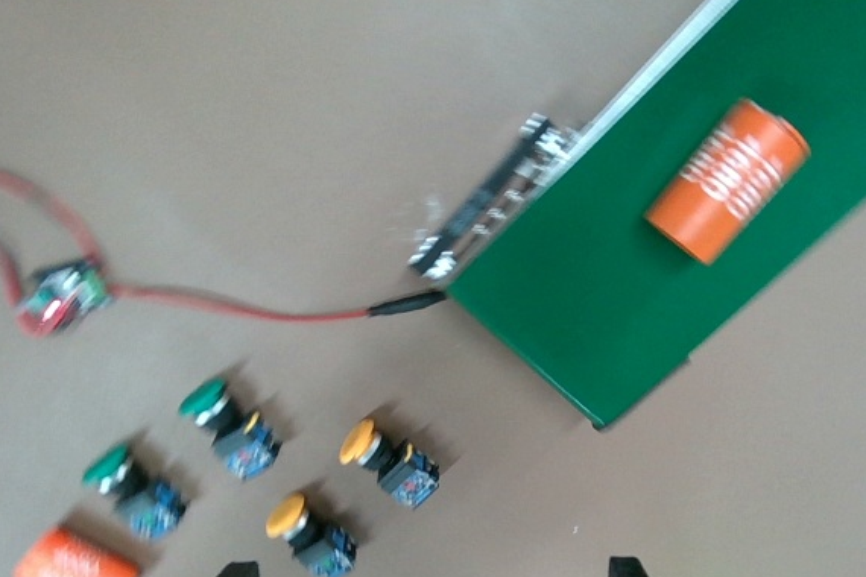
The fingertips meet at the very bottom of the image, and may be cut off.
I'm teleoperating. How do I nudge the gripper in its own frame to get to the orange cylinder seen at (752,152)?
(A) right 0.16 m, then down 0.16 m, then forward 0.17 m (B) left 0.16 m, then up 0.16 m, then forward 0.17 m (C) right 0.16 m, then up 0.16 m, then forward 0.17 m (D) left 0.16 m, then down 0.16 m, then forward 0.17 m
(C)
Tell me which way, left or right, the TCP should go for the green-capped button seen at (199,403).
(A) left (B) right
(A)
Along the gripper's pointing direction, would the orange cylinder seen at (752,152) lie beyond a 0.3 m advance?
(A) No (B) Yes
(A)
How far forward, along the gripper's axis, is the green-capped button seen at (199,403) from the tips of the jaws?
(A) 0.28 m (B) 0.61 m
(A)
